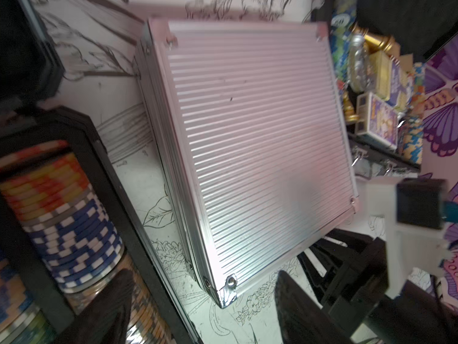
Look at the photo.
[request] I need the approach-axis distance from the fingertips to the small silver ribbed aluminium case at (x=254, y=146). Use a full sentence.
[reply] The along-axis distance from the fingertips to the small silver ribbed aluminium case at (x=254, y=146) works out to 10.2 centimeters.
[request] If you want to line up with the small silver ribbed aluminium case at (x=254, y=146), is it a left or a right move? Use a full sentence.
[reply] Compared with the jaws, the small silver ribbed aluminium case at (x=254, y=146) is off to the right.
